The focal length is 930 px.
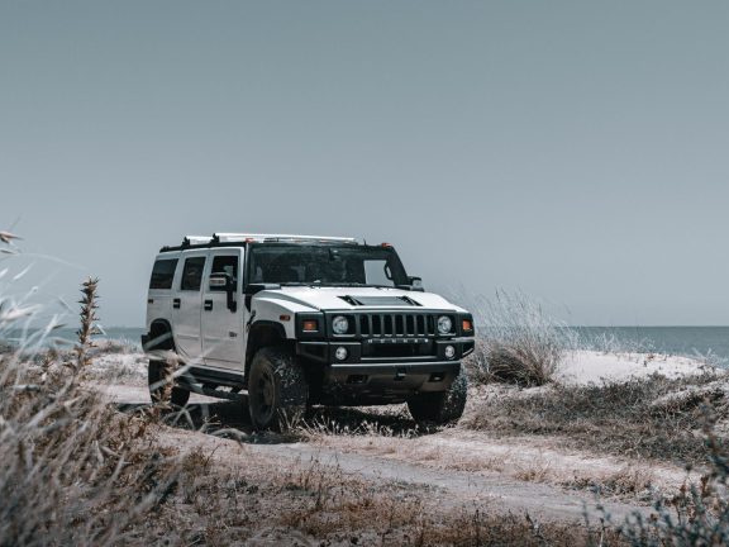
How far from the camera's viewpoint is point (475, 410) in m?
12.1

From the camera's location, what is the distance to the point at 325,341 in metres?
9.54

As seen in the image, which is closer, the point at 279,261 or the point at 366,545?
the point at 366,545

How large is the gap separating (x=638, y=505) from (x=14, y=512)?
15.5ft

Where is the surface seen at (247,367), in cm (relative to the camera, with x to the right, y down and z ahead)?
(-130, 105, 1039)

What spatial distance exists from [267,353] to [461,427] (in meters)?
2.59

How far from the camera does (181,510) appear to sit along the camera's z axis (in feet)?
18.2

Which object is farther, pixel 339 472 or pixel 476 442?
pixel 476 442

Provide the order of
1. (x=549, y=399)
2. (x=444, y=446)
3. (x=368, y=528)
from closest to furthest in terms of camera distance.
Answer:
(x=368, y=528) < (x=444, y=446) < (x=549, y=399)

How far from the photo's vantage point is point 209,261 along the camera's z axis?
37.3 feet

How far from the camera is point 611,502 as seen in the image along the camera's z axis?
679 centimetres

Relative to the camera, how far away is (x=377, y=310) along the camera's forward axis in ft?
32.1

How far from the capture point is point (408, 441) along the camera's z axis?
9.64m

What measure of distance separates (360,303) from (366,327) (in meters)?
0.33

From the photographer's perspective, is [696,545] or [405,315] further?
[405,315]

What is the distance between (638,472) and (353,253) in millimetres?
4813

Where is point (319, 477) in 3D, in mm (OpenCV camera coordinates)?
(-335, 1524, 6952)

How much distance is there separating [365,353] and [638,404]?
382cm

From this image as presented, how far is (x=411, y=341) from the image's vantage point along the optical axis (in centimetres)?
989

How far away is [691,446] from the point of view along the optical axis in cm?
916

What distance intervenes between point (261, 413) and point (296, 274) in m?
1.74

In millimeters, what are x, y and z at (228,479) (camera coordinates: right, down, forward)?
(-961, 1452, 6583)

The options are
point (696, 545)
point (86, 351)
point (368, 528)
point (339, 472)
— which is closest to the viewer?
point (696, 545)
